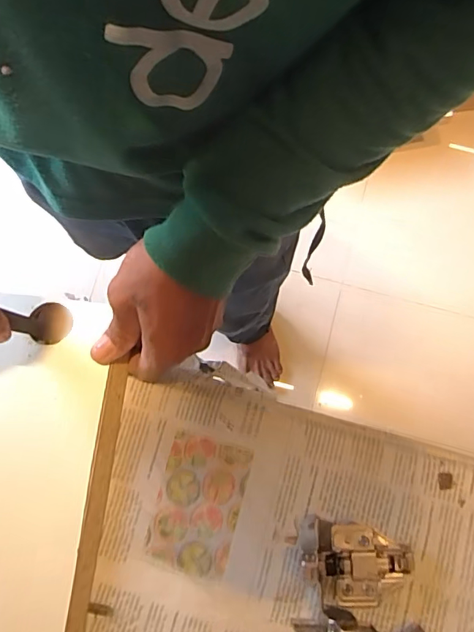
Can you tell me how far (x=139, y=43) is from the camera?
0.782 ft

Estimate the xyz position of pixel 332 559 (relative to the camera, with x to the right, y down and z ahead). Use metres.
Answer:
(0.069, 0.175, 0.343)

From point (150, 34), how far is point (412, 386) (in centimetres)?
109.2

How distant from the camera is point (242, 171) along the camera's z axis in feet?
0.93

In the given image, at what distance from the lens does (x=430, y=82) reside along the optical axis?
25.2 cm

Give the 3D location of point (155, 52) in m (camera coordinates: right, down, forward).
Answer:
(-0.042, -0.136, 0.245)

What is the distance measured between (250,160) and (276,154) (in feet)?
0.05

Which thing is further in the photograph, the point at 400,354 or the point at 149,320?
the point at 400,354

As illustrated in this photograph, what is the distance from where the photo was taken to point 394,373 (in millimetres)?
1173

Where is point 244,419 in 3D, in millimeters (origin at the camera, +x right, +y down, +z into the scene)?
(6, 83, 382)

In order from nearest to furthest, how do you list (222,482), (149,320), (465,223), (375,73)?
(375,73), (149,320), (222,482), (465,223)

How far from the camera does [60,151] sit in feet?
0.96

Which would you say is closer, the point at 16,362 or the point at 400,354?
the point at 16,362

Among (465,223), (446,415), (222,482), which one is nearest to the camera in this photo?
(222,482)

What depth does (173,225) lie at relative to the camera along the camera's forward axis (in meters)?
0.31

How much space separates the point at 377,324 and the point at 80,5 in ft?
3.57

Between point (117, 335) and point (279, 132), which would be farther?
point (117, 335)

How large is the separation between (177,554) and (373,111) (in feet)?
1.08

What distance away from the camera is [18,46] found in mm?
219

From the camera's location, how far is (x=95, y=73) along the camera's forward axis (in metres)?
0.24

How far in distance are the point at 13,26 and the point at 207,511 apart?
32.5cm

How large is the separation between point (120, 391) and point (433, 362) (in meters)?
0.99

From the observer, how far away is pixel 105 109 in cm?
26.5
